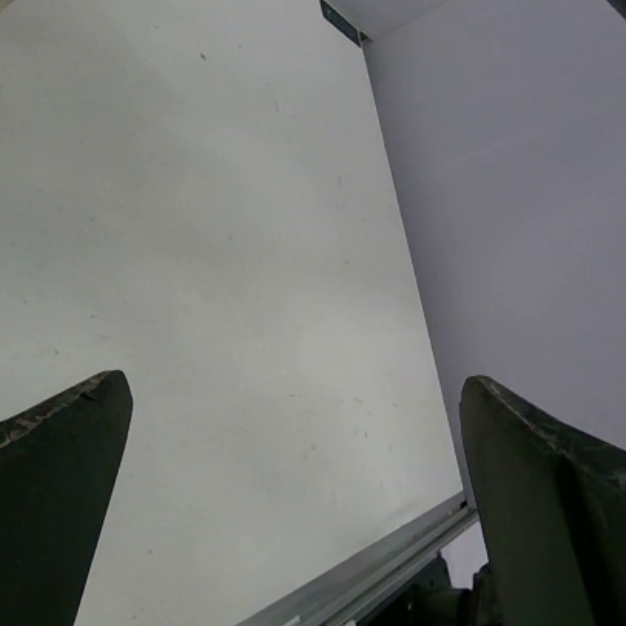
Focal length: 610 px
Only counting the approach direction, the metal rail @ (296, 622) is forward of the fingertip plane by 3 centimetres.
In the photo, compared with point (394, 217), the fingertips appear lower.
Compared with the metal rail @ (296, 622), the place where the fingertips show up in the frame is higher.
